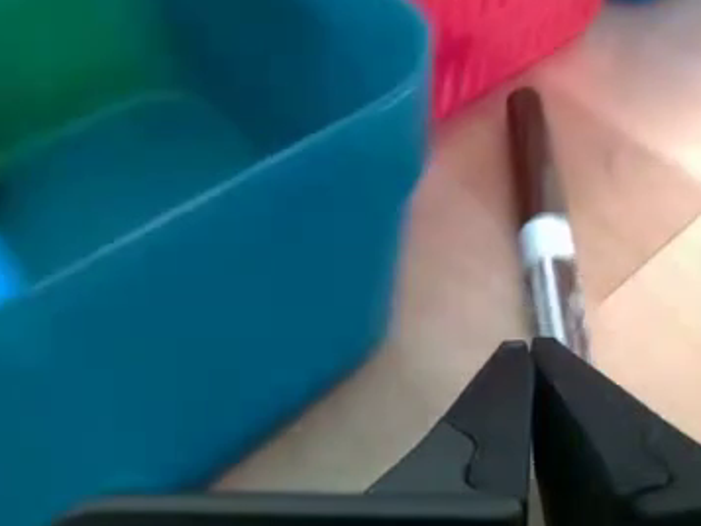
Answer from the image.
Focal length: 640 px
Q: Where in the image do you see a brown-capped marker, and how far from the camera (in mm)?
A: 540,220, 138 mm
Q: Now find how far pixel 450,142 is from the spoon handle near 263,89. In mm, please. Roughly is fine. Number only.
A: spoon handle not visible
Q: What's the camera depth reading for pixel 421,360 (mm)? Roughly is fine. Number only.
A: 129
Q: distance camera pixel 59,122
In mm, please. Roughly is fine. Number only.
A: 182
